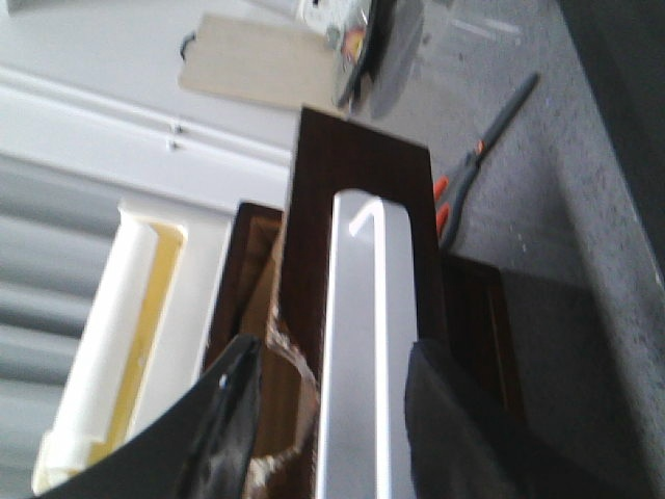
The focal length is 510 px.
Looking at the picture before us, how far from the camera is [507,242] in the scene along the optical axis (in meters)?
0.396

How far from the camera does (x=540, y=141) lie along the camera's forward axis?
1.266 ft

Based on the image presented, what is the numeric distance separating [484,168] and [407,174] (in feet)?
0.689

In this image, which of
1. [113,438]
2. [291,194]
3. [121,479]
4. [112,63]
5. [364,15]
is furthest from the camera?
[112,63]

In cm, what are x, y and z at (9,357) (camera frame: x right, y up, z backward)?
(-46.4, -18.4, -74.2)

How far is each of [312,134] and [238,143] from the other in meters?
0.867

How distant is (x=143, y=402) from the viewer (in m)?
0.269

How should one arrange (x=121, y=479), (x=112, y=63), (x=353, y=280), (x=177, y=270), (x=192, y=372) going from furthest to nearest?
(x=112, y=63) > (x=177, y=270) > (x=192, y=372) > (x=353, y=280) > (x=121, y=479)

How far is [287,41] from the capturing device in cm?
131.4

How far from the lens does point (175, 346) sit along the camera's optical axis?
0.952 feet

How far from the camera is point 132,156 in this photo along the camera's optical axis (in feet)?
3.307

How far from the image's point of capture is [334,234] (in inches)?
8.86

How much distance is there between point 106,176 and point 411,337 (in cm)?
91.7

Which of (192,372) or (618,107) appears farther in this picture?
(618,107)

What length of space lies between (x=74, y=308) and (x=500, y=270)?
676mm

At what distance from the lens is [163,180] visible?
3.272 ft

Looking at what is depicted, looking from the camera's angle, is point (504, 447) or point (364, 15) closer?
point (504, 447)

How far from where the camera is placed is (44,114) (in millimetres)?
993

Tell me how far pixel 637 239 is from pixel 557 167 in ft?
0.308

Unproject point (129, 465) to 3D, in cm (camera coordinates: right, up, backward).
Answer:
(-2.6, -3.0, -6.5)

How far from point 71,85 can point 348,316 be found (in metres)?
1.039

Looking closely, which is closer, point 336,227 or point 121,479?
point 121,479

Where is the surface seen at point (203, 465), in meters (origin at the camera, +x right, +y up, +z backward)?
(-0.017, -0.030, -0.067)
